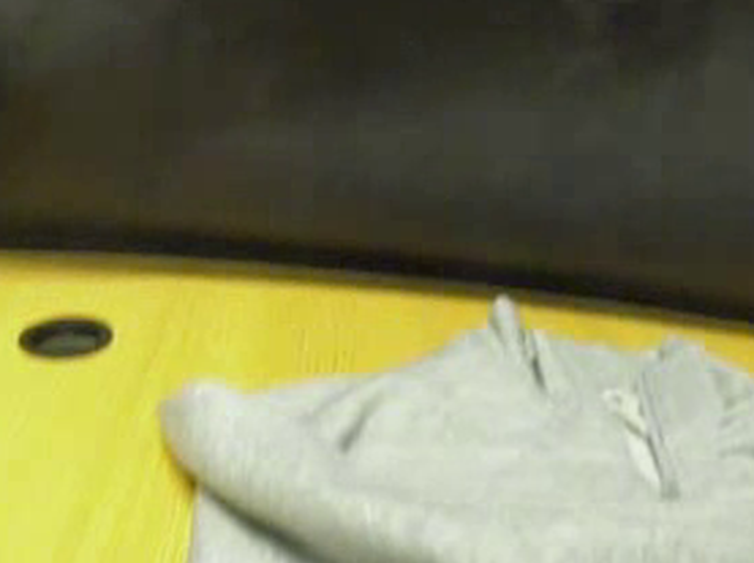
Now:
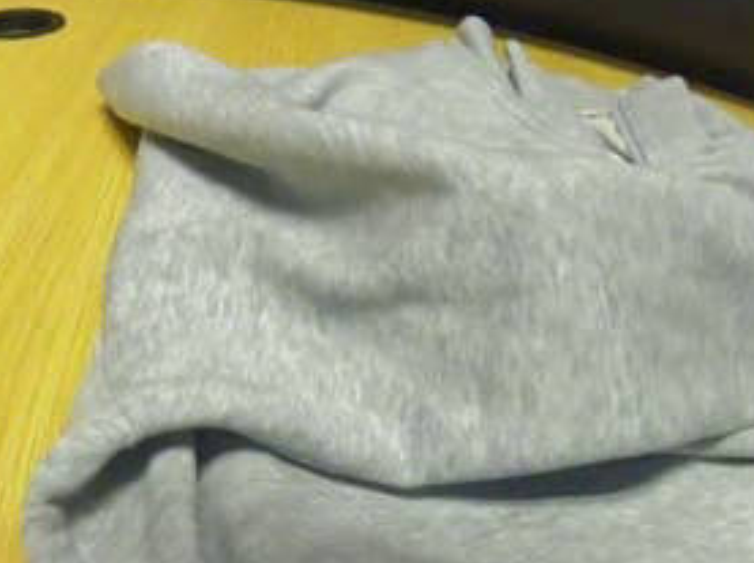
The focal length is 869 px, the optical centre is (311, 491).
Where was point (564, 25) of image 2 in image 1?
[587, 281]
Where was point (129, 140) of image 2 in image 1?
[186, 485]
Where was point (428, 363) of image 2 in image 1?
out of view
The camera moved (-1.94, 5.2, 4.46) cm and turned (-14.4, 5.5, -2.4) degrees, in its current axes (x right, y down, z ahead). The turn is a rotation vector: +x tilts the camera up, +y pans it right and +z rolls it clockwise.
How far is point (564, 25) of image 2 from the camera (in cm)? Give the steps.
Match in image 1: (587, 281)
Lens distortion: too large to triangulate
Depth by eye ≈ 47.3 cm
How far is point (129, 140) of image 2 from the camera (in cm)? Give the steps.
Match in image 1: (186, 485)
Lens distortion: too large to triangulate
Depth by eye ≈ 30.0 cm
